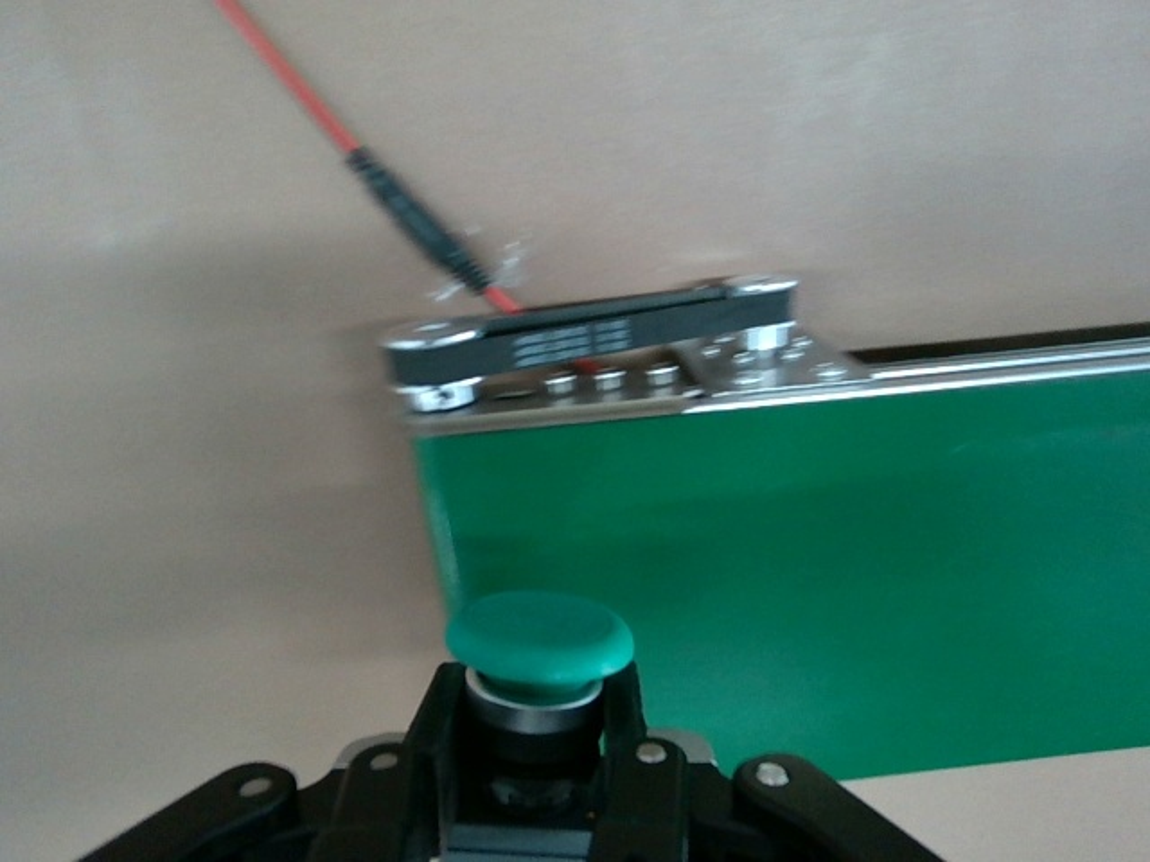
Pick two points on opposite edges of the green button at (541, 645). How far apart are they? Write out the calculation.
True size ≈ 3.9 cm
Opposite edges: (448, 645), (633, 645)
Apparent size = 633 - 448 = 185 px
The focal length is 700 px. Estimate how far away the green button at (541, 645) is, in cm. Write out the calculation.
Distance = focal length × true size / apparent size = 700 × 3.9 / 185 = 14.8 cm
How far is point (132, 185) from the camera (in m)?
0.224
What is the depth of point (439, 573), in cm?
21.6
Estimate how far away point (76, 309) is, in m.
0.238
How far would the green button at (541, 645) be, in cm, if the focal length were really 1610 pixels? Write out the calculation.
Distance = focal length × true size / apparent size = 1610 × 3.9 / 185 = 33.9 cm
